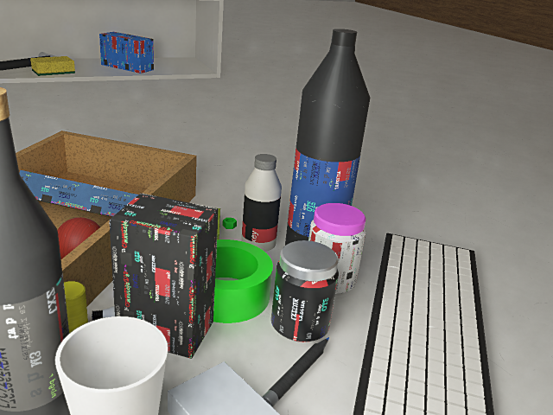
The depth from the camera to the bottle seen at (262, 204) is 739 mm.
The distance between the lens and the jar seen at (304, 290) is 569 mm.
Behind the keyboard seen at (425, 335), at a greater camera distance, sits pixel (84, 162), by 319 mm.
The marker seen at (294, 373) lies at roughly 545 mm from the camera.
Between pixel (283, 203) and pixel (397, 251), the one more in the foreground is pixel (397, 251).
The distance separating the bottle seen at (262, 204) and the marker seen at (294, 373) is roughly 263 mm.
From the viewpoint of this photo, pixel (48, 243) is 398 mm away.
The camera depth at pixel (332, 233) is 654 mm.
